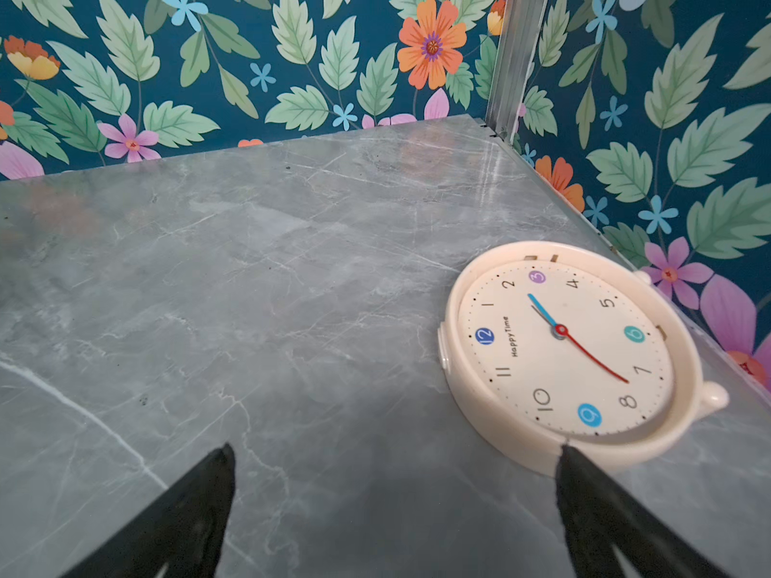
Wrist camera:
1. Relative to the TCP, is the cream clock seen at (562, 345) off to the right?
1) Yes
2) No
1
2. How far does the TCP still need to travel forward to reach the level of the cream clock seen at (562, 345)?
1) 3.9 centimeters
2) 7.6 centimeters
3) 2.0 centimeters
4) 1.1 centimeters
2
